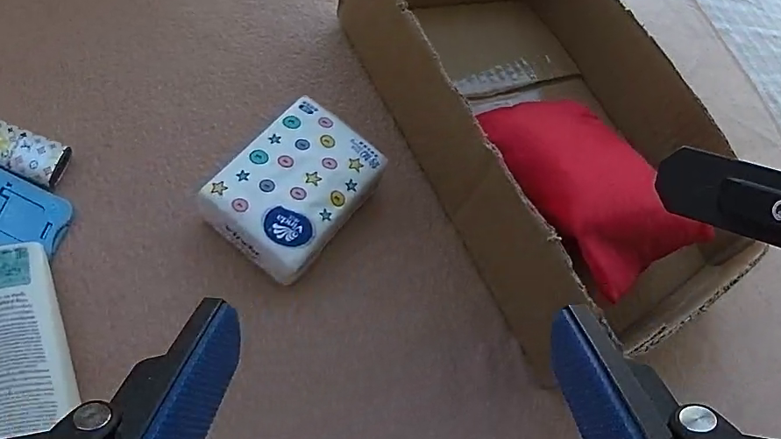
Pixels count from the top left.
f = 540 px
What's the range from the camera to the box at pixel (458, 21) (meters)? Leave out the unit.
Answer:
0.364
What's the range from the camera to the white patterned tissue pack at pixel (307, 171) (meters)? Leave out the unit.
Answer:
0.237
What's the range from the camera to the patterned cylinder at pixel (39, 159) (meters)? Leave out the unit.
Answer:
0.217
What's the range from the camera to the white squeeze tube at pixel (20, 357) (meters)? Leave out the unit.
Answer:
0.157
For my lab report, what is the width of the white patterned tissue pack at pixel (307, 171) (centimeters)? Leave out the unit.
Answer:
5.5
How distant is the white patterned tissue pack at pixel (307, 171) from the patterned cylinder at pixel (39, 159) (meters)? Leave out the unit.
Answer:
0.132
